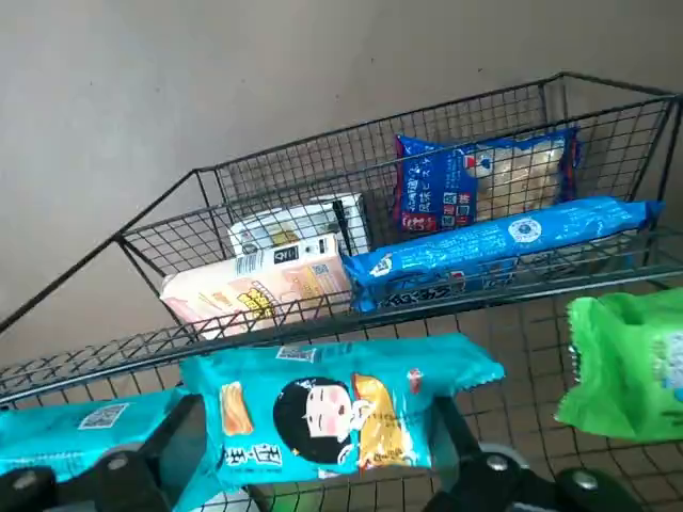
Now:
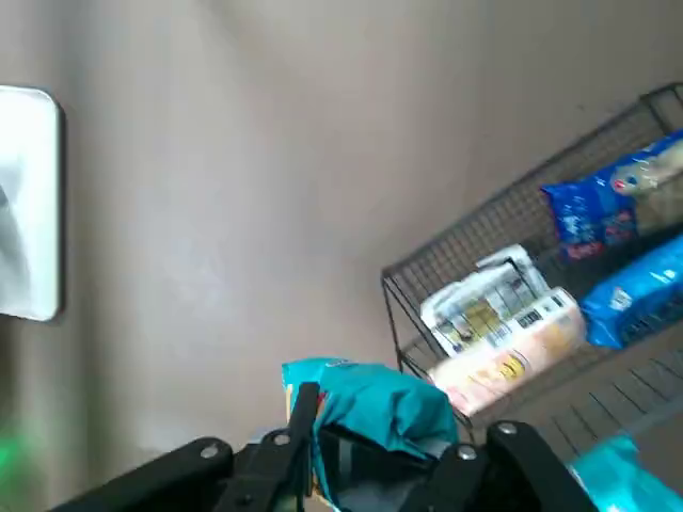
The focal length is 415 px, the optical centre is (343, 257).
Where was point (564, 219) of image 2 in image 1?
[408, 180]
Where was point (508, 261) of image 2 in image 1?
[333, 203]
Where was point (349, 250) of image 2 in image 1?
[186, 131]
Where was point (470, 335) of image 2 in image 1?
hidden
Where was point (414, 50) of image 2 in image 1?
out of view
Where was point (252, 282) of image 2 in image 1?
[67, 126]
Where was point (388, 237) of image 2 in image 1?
[232, 133]
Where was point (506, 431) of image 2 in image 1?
on the gripper
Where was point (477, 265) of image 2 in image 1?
[312, 198]
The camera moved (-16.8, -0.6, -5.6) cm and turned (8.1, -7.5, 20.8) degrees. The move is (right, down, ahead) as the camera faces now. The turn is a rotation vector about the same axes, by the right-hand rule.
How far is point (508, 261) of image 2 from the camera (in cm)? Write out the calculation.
Same point in image 1: (333, 203)
Lens distortion: small
Corrected for the turn = (333, 203) rotated by (-8.1, 7.5, -20.8) degrees = (378, 258)
Disparity in x = 378 - 508 = -130 px
Pixels from centre = 378 - 343 = 35 px
Depth = (focal length * move right - pixels from centre * move ahead) / disparity = (415 * (-16.8) - 35 * (-5.6)) / (-130) = (-6972 - (-196)) / (-130) = -6776 / (-130) = 52.1 cm
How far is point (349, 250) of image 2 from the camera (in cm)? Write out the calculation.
Same point in image 1: (186, 131)
Lens distortion: small
Corrected for the turn = (186, 131) rotated by (-8.1, 7.5, -20.8) degrees = (226, 245)
Disparity in x = 226 - 349 = -123 px
Pixels from centre = 226 - 343 = -117 px
Depth = (focal length * move right - pixels from centre * move ahead) / disparity = (415 * (-16.8) - (-117) * (-5.6)) / (-123) = (-6972 - 655.2) / (-123) = -7627.2 / (-123) = 62.0 cm
